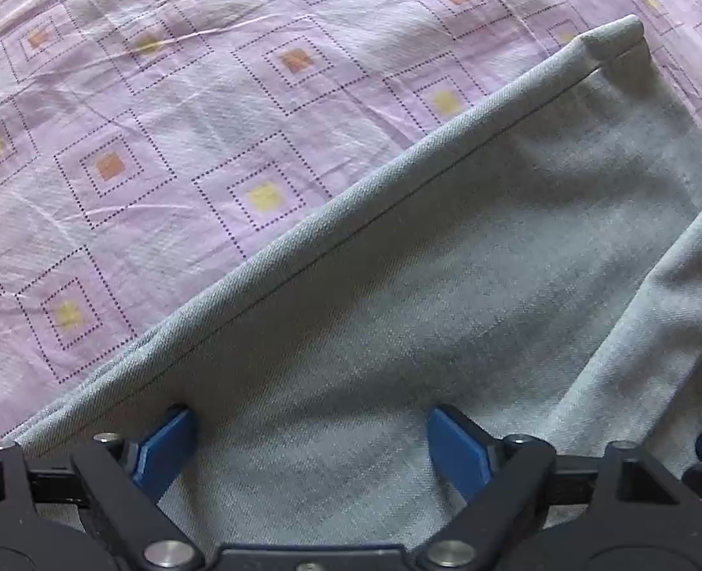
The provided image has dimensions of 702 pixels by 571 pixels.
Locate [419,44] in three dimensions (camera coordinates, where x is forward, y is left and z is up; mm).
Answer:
(173, -29, 97)

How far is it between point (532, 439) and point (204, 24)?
187 millimetres

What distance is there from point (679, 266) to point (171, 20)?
236 millimetres

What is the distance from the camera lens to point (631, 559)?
53mm

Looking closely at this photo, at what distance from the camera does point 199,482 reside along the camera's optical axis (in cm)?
13.8

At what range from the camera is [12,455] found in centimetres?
7.7

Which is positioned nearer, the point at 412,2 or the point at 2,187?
the point at 2,187

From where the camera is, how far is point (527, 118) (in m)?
0.160

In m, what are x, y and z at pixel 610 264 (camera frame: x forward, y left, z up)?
(0.164, -0.101, 0.009)

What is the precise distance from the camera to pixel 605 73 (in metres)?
0.171

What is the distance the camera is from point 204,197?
6.13 inches

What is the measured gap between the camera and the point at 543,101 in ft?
0.530

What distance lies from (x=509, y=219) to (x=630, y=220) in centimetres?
5.9

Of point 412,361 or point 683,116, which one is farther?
point 683,116

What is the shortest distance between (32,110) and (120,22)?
0.175 feet

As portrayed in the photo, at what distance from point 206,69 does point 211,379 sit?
0.116m

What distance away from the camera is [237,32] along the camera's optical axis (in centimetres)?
16.7

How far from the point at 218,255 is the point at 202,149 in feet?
0.134

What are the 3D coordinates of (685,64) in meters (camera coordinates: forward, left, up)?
(0.191, -0.185, 0.121)

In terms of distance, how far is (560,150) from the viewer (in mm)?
167

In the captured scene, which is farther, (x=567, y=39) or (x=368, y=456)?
(x=567, y=39)
